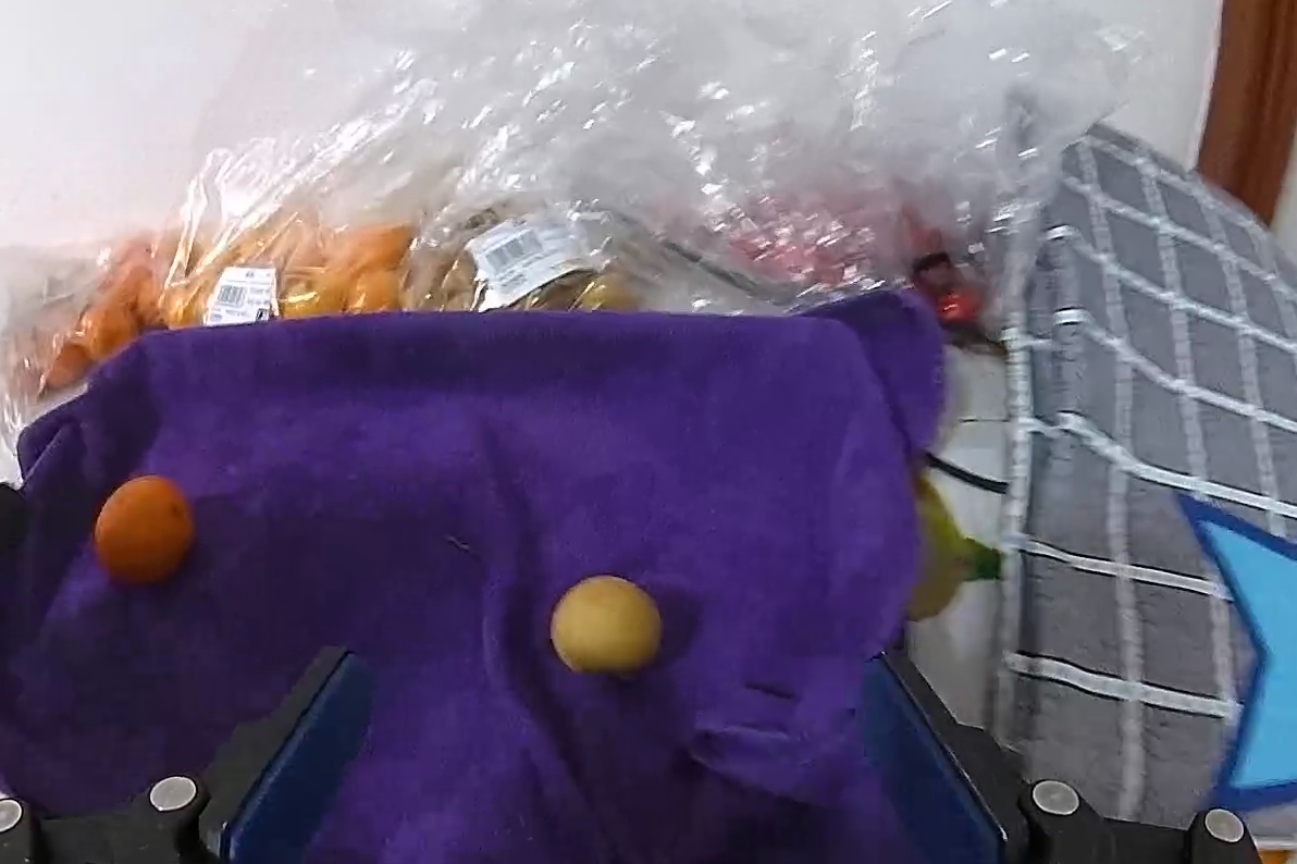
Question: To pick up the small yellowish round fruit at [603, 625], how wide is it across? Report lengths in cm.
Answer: Approximately 2.8 cm.

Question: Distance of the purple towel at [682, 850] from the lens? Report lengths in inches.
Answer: Approximately 5.4 in.

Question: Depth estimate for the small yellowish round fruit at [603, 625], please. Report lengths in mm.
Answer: Approximately 162 mm.

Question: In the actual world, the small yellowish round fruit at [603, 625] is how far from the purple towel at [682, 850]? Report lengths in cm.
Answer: Approximately 5.9 cm.

